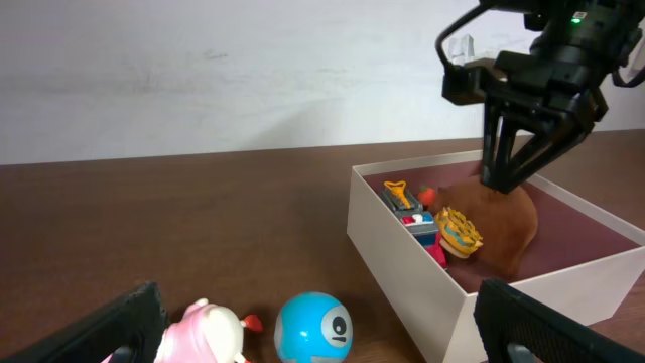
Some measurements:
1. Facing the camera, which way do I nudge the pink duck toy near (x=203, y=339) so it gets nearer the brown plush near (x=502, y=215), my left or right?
left
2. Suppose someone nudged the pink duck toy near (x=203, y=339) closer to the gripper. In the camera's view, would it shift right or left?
right
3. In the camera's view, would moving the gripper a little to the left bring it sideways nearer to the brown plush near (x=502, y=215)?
no
